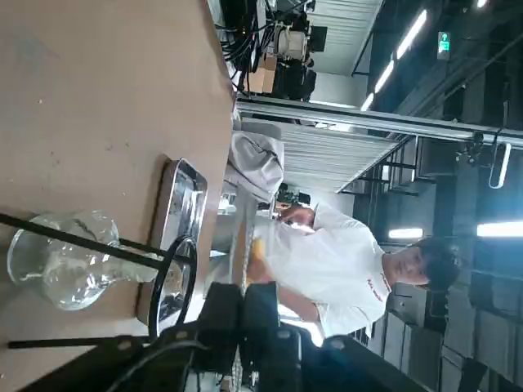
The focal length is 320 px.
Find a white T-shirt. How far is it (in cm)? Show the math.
Location: (331, 265)
Opposite edges: (281, 285), (378, 246)
Apparent span = √((378 - 281)² + (285 - 246)²) = 105 px
True span ≈ 46.2 cm
Depth = focal length × true span / apparent span = 320 × 46.2 / 105 = 140.8 cm
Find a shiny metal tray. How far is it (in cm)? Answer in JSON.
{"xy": [182, 195], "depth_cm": 58.3}
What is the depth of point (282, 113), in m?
0.928
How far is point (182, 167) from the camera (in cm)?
53.5
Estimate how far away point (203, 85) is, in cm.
61.6
